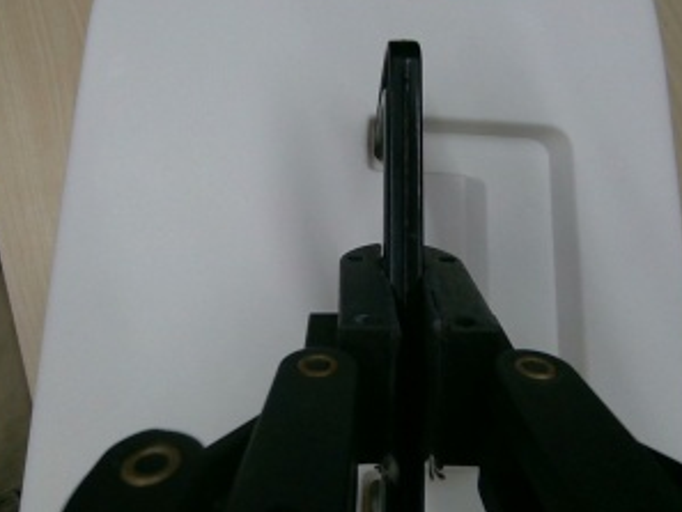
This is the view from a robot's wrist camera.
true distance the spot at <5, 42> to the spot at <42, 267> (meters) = 0.163
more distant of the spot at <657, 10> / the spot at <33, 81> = spot at <657, 10>
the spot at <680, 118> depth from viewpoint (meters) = 0.405
